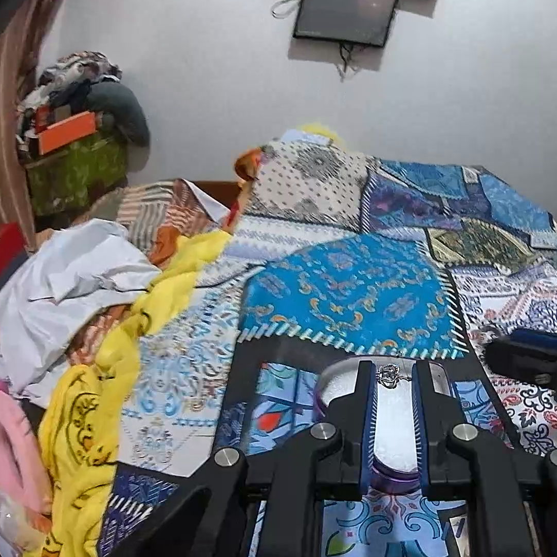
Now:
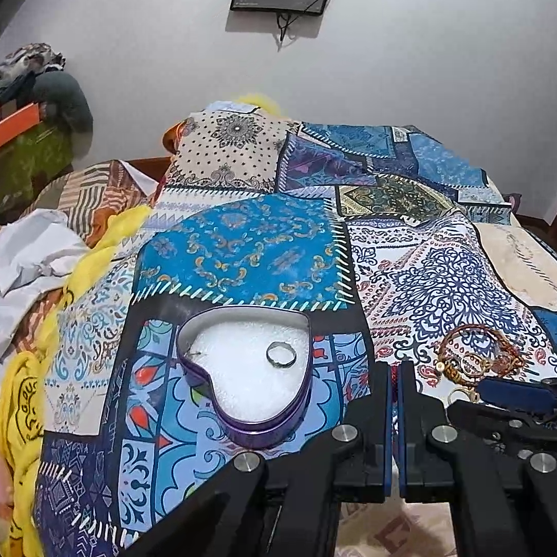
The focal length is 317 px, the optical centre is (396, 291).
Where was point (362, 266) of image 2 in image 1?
[470, 315]
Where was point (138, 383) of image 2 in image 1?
[261, 430]
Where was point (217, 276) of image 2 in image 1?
[335, 319]
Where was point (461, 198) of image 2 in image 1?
[533, 243]
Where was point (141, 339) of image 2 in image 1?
[261, 383]
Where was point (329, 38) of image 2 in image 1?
[391, 72]
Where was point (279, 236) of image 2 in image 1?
[390, 281]
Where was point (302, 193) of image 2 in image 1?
[393, 235]
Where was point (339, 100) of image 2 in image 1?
[402, 135]
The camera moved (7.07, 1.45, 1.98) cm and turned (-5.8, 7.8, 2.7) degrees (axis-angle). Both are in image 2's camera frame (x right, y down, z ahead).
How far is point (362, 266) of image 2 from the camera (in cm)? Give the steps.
Same point in image 1: (470, 315)
Lens distortion: small
With the camera's turn undone = (470, 315) rotated by (5.8, -7.8, -2.7) degrees = (426, 280)
Parallax in x = 426 - 362 = 64 px
Pixels from centre = 426 - 396 = 30 px
Depth = (focal length * move right - pixels from centre * move ahead) / parallax = (317 * 7.07 - 30 * 1.98) / 64 = (2241.19 - 59.4) / 64 = 2181.79 / 64 = 34.1 cm
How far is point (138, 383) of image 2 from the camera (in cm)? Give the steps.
Same point in image 1: (261, 430)
Lens distortion: too large to triangulate
Depth: about 16.2 cm
